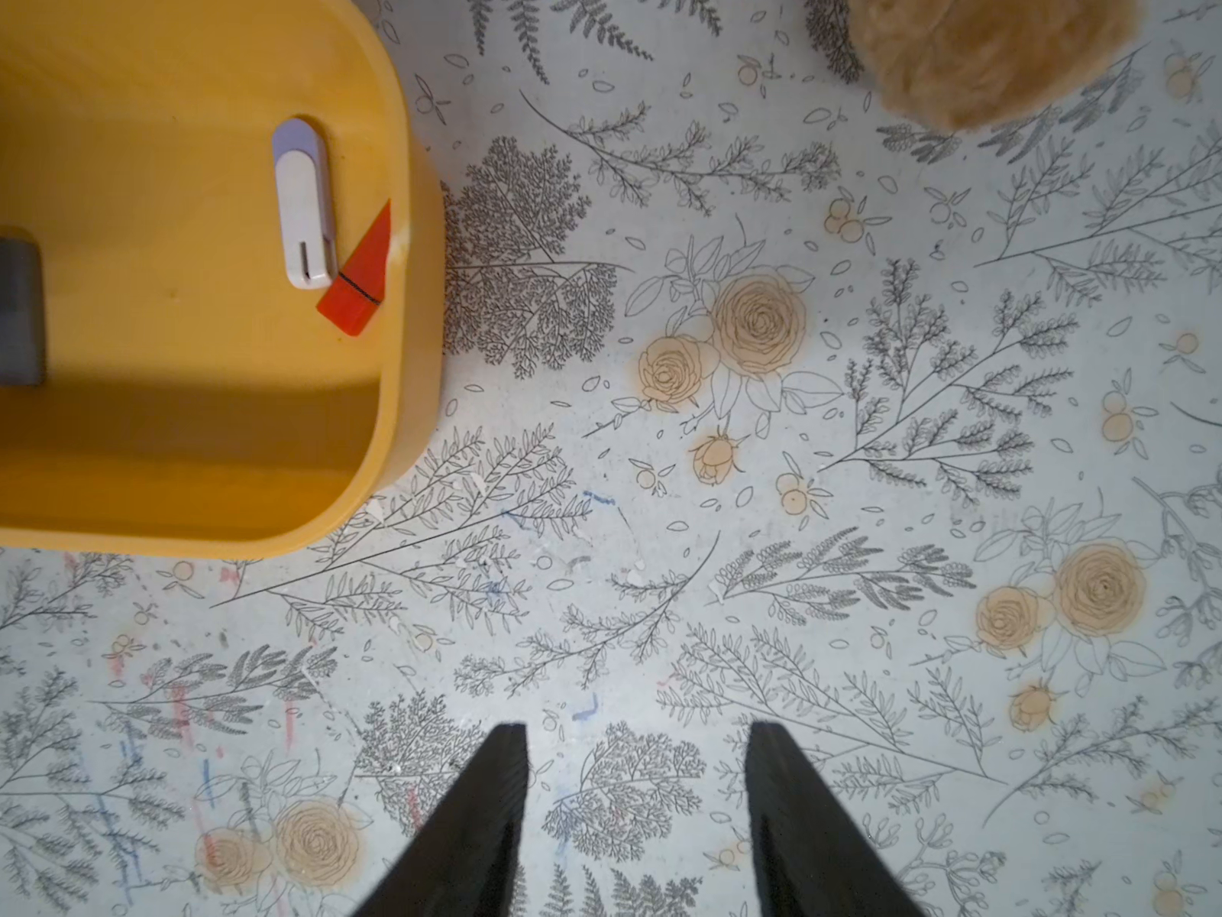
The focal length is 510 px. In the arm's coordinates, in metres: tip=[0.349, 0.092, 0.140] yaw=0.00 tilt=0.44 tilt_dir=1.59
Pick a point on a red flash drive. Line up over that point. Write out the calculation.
Red flash drive: at (350, 300)
Where the gripper would land: (641, 576)
Offset right in the picture ≈ -0.118 m
Offset up in the picture ≈ 0.106 m
Picture right, in the arm's axes = (cos(yaw), sin(yaw)) = (cos(0.00), sin(0.00)) = (1.000, 0.000)
Picture up, in the arm's axes = (-sin(yaw), cos(yaw)) = (0.000, 1.000)
Move = offset right * picture right + offset up * picture up = -0.118 * (1.000, 0.000) + 0.106 * (0.000, 1.000) = (-0.118, 0.106) m
New position = tip + move = (0.349, 0.092) + (-0.118, 0.106) = (0.231, 0.198) m
Length of the move = sqrt((-0.118)^2 + 0.106^2) = 0.159 m
Lined up to begin with (within 0.02 m)? 0.159 >= 0.02, so no
